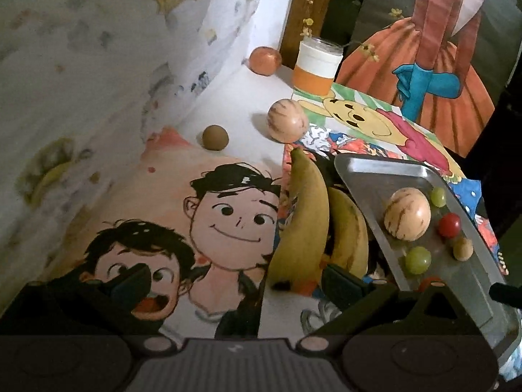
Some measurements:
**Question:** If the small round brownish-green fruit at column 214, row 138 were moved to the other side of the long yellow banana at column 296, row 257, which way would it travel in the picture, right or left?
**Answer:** Right.

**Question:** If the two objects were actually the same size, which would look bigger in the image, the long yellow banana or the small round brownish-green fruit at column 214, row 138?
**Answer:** The long yellow banana.

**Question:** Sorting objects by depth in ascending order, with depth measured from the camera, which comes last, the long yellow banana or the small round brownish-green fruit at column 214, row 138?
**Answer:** The small round brownish-green fruit.

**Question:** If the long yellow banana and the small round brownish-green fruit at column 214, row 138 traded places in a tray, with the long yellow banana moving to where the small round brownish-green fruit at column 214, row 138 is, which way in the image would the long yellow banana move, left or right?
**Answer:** Left.

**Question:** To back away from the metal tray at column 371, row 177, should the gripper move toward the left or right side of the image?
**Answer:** Left.

